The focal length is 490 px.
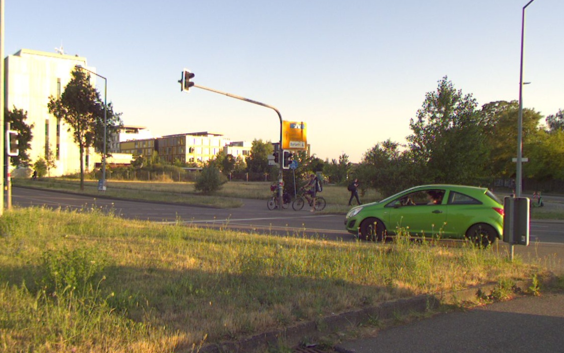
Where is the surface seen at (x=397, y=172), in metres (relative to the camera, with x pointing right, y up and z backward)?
(6.92, 0.25, -31.07)

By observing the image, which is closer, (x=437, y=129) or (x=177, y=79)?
(x=177, y=79)

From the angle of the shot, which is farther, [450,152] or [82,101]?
[82,101]

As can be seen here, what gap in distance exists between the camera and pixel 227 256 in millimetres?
7842

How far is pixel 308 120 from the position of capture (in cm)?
2692

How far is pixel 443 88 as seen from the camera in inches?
1274

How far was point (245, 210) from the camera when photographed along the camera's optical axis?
969 inches

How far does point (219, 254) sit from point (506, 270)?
4329 millimetres

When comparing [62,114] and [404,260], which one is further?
[62,114]

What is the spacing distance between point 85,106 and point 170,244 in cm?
3686

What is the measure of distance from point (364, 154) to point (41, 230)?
83.6ft

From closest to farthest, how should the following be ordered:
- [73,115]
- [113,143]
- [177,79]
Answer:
1. [177,79]
2. [73,115]
3. [113,143]

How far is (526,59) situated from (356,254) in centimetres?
2023

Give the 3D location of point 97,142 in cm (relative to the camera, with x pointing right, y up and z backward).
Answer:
(-1726, 307, -4446)

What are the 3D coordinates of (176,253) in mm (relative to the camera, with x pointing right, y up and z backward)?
(-1763, -1232, -8017)

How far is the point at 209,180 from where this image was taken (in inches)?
1590

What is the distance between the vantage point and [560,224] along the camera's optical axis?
63.4 feet

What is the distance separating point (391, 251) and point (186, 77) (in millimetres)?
14896

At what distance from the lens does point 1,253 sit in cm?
713

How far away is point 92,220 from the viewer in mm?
12184

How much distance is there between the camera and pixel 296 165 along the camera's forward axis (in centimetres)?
3276

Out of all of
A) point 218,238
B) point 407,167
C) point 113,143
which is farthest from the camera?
point 113,143

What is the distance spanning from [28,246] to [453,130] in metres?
28.9
